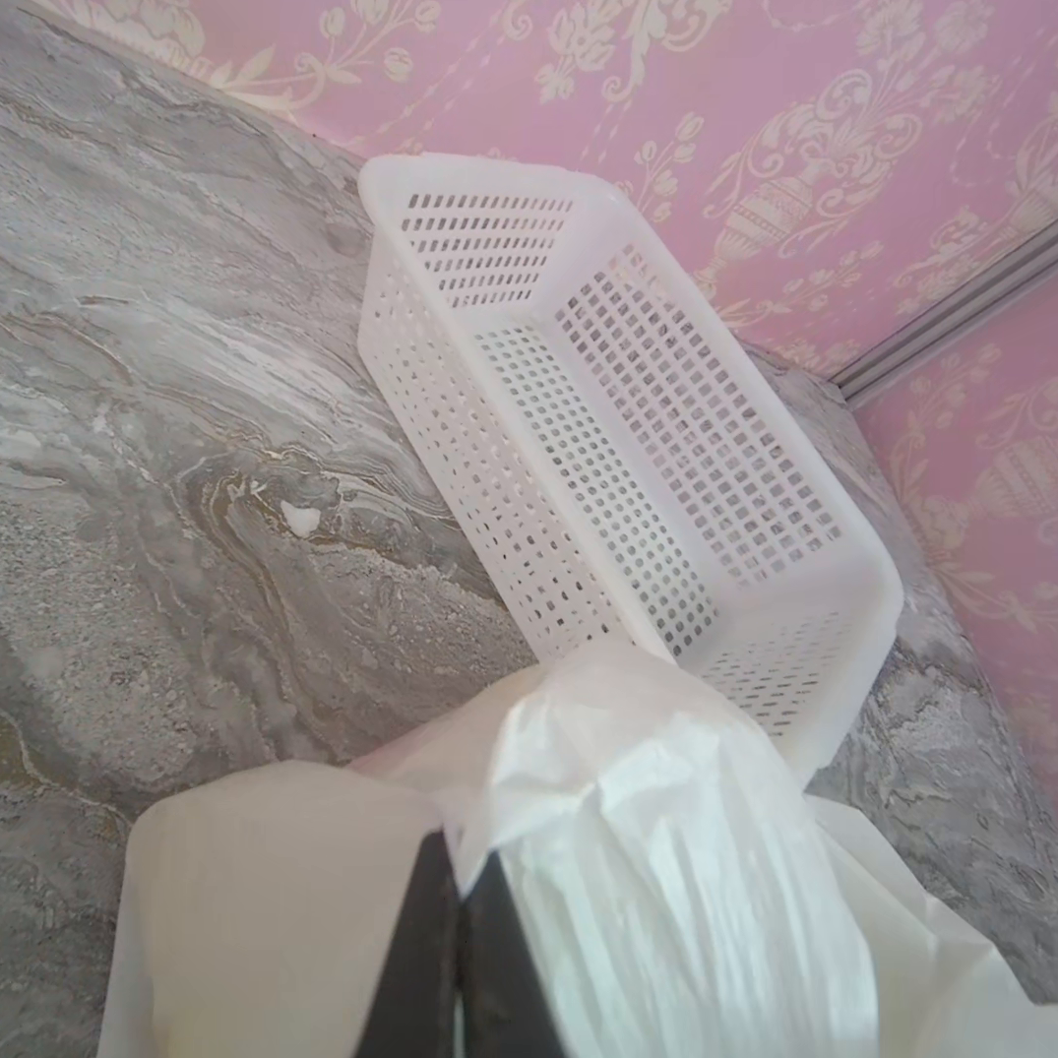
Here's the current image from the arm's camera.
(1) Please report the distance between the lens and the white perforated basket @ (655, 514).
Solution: 50.3cm
